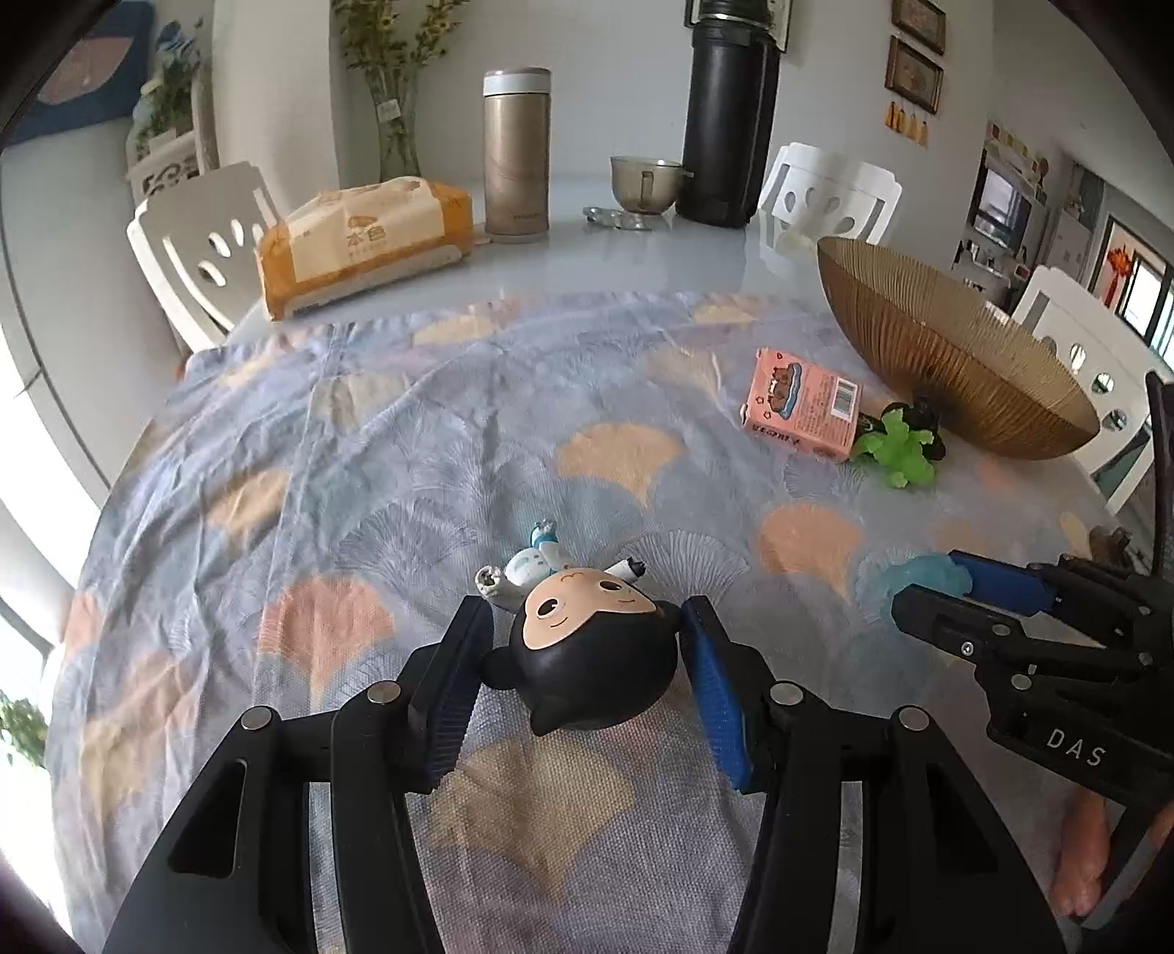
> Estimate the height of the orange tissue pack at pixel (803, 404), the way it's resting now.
0.033 meters.
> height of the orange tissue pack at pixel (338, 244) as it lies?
0.075 meters.
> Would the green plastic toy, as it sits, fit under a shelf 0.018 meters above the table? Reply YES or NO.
NO.
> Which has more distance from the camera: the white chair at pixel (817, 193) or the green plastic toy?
The white chair.
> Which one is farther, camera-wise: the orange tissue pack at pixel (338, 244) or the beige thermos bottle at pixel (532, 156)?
The beige thermos bottle.
